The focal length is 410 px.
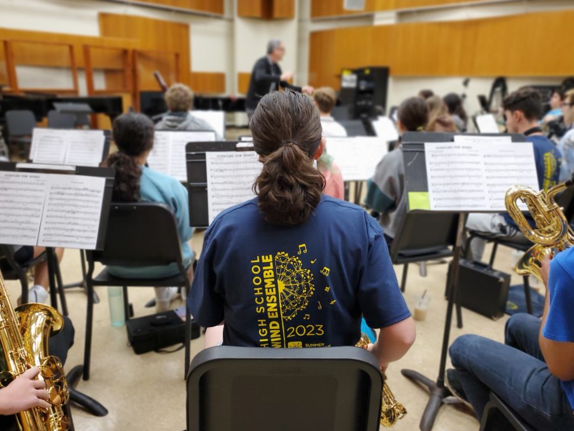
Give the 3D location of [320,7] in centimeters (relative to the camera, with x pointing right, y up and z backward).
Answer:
(95, 581, -1151)

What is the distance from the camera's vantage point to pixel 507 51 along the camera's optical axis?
8375 mm

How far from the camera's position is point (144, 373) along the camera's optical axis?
2311 mm

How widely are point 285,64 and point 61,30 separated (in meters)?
5.72

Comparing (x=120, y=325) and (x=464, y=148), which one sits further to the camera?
(x=120, y=325)

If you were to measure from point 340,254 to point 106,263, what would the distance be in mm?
1573

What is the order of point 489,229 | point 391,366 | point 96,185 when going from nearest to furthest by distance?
point 96,185, point 391,366, point 489,229

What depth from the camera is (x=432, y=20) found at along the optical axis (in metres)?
9.55

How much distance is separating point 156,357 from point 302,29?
11809 mm

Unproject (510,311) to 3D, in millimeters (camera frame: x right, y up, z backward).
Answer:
(1637, -704, -3016)

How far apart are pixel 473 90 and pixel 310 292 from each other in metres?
9.61

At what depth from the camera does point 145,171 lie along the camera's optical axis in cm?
223

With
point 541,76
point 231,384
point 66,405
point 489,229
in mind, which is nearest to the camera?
point 231,384

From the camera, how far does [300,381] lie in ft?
3.15

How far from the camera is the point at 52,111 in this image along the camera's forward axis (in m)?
5.56

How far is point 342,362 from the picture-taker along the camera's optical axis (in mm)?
888

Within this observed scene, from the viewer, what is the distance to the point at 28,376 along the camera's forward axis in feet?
4.14

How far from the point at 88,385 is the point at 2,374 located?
37.6 inches

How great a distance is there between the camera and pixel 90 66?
9144 millimetres

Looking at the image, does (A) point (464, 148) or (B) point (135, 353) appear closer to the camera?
(A) point (464, 148)

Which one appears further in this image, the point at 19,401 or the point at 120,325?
the point at 120,325

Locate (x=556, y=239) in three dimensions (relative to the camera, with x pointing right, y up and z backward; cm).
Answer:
(113, -10, -173)

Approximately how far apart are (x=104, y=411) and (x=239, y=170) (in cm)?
135
